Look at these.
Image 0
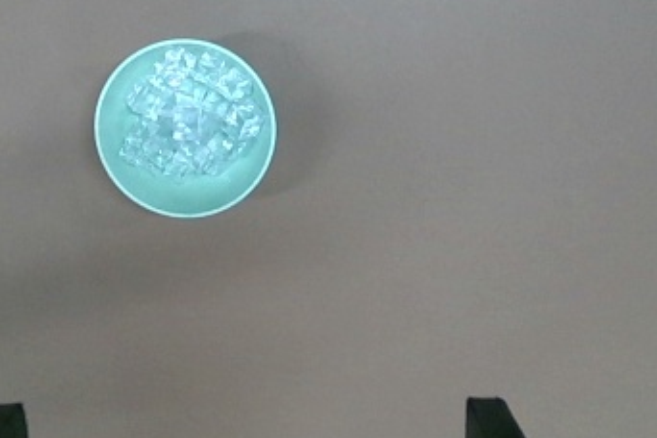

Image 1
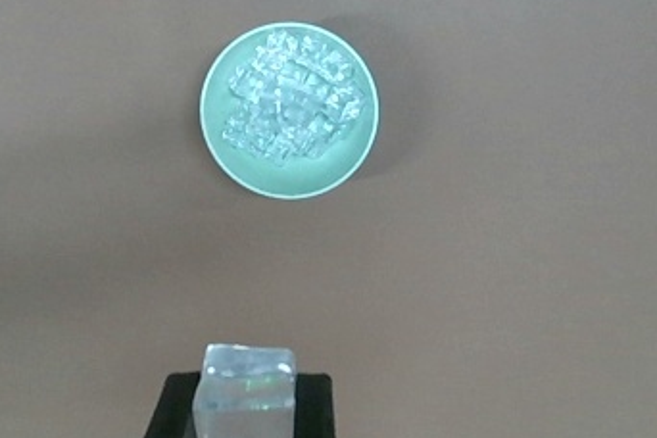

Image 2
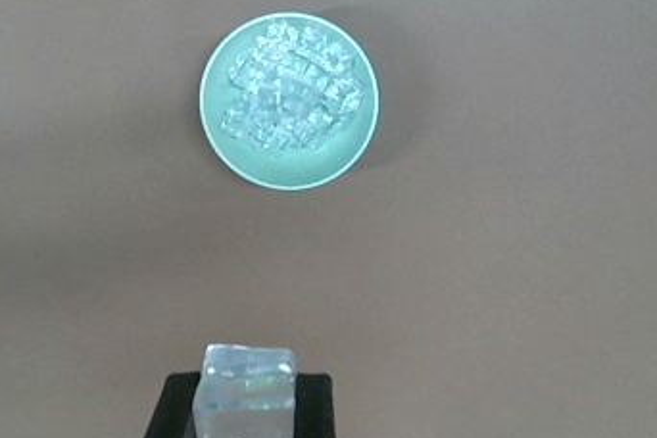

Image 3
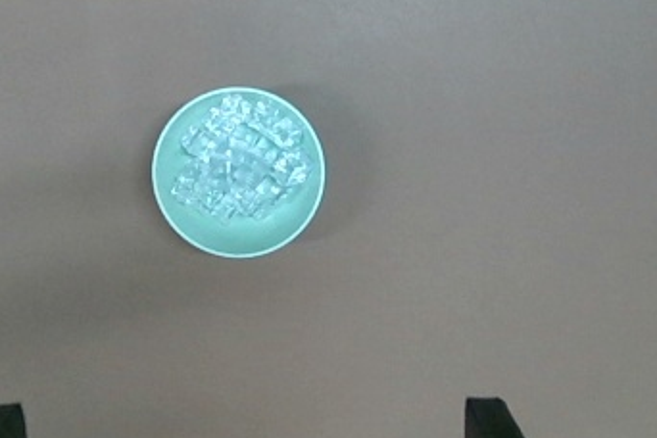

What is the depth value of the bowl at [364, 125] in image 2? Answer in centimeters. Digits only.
57.8
